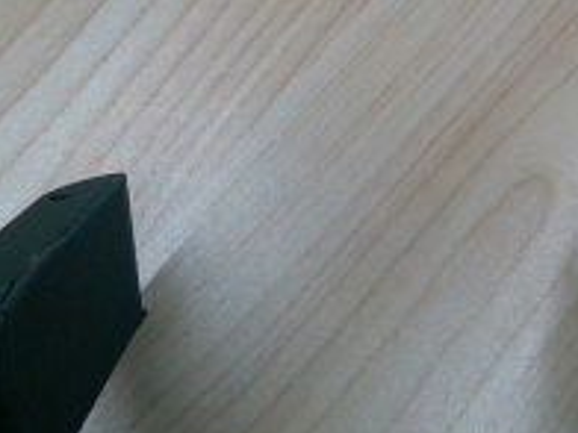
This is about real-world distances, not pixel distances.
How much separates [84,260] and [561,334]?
2.78 inches

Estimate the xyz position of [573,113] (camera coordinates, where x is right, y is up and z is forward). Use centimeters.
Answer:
(5.2, 1.9, 11.4)

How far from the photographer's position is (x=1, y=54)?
128 mm

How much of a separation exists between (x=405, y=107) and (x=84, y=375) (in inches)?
2.81

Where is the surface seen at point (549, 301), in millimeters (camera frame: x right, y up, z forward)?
(42, -14, 99)

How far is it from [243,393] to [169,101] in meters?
0.055

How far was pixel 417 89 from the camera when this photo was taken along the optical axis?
118mm

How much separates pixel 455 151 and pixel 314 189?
1.03 inches

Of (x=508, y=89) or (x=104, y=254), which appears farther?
(x=508, y=89)

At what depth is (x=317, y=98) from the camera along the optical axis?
0.119m

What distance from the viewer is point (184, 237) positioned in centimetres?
10.9

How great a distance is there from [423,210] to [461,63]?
33 millimetres

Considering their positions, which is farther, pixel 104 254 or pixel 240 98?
pixel 240 98

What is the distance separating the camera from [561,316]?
0.322 feet

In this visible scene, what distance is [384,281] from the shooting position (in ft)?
0.337

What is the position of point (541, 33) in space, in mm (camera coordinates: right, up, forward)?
(50, 36, 122)

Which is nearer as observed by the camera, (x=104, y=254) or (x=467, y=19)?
(x=104, y=254)

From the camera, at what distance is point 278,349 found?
0.326ft

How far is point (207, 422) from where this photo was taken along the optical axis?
95 mm

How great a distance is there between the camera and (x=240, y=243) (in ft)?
0.352
